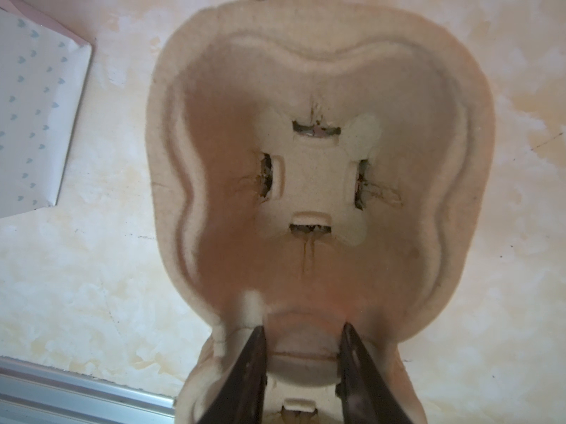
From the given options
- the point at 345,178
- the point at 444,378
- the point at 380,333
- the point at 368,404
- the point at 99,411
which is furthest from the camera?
the point at 99,411

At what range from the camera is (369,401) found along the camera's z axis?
0.203 ft

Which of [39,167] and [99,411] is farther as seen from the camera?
[99,411]

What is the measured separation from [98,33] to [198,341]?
0.21 m

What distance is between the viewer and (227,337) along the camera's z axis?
93 mm

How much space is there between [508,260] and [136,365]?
29.3 cm

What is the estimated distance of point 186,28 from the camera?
0.208 feet

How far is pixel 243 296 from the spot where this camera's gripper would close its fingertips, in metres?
0.03

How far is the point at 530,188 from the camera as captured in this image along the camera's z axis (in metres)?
0.13

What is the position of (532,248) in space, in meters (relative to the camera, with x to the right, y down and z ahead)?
(0.158, 0.022, 0.140)

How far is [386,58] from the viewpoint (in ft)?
0.23

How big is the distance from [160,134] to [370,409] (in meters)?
0.09

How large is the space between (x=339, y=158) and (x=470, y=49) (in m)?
0.10

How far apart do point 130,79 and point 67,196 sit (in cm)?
9.4

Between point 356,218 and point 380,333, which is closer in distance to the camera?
point 380,333

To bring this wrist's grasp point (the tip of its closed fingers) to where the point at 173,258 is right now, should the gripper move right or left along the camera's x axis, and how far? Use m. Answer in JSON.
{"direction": "left", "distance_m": 0.043}

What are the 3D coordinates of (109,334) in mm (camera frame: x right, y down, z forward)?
(-143, 94, 210)

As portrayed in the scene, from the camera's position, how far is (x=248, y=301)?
9.5 centimetres

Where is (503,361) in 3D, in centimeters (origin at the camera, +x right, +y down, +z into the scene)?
(15.7, 9.9, 16.0)

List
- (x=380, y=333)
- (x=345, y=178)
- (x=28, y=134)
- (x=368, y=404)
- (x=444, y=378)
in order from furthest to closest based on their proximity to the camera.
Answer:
(x=444, y=378)
(x=28, y=134)
(x=345, y=178)
(x=380, y=333)
(x=368, y=404)

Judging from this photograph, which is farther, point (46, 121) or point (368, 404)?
point (46, 121)

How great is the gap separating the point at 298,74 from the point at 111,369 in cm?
26.7

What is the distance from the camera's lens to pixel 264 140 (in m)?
0.11

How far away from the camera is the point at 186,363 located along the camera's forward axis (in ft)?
0.67

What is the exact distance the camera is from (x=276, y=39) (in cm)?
6.7

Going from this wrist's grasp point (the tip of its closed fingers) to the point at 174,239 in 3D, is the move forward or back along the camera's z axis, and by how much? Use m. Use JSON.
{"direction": "back", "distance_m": 0.017}

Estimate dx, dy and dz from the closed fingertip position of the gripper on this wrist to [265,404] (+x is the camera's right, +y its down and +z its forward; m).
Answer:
(-0.015, 0.028, 0.007)
